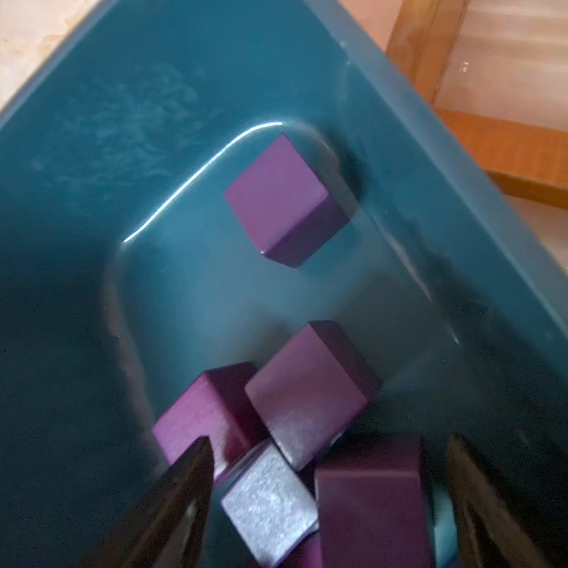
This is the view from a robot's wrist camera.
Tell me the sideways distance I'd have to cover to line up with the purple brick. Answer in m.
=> right by 0.012
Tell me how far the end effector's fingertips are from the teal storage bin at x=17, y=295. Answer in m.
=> 0.138
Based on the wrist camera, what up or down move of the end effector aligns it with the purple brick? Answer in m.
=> down by 0.002
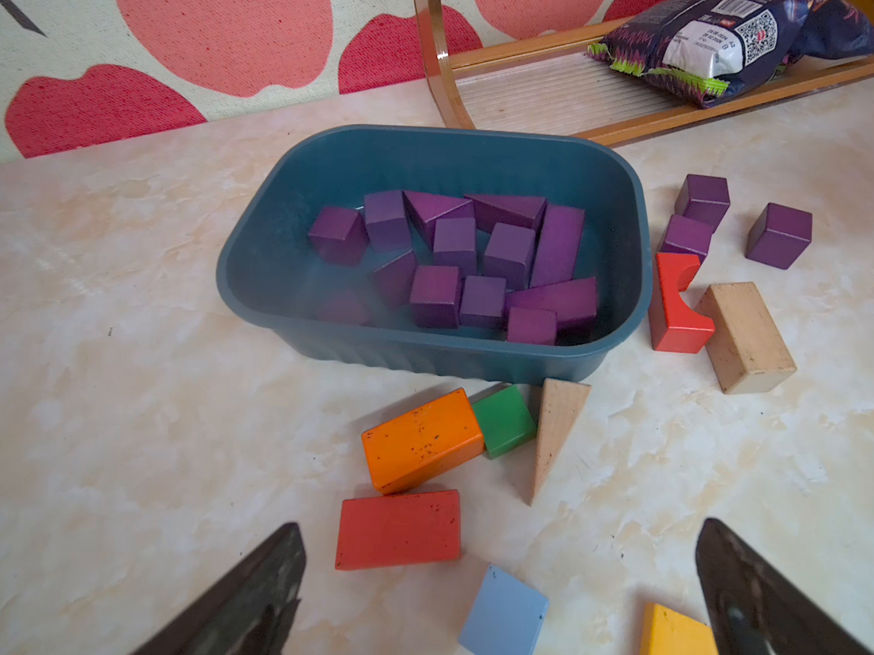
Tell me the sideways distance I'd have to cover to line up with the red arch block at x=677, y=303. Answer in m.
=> right by 0.114
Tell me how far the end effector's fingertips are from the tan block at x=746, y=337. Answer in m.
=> 0.201
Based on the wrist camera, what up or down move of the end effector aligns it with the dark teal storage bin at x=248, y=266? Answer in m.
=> up by 0.007
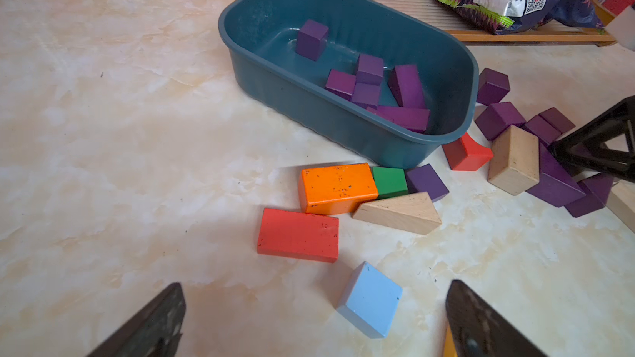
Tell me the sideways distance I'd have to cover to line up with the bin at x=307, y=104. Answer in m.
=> left by 0.005
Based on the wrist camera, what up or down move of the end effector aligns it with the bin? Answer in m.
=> up by 0.015
